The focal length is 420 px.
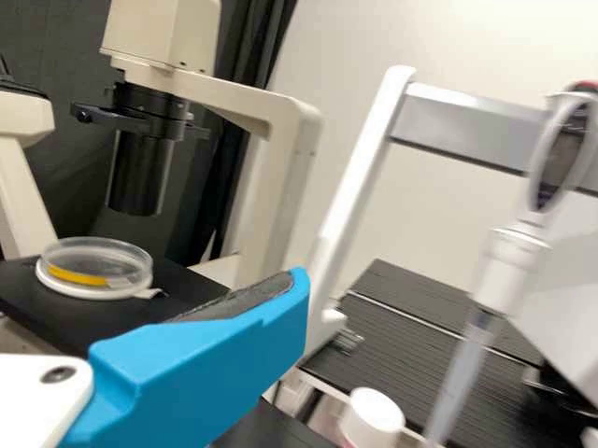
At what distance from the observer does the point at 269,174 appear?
0.315 m

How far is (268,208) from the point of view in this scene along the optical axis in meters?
0.318

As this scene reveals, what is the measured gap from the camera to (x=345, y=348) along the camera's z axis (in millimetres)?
458

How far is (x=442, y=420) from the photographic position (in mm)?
325

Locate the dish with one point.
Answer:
(94, 267)

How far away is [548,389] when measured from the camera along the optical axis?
1.522 feet
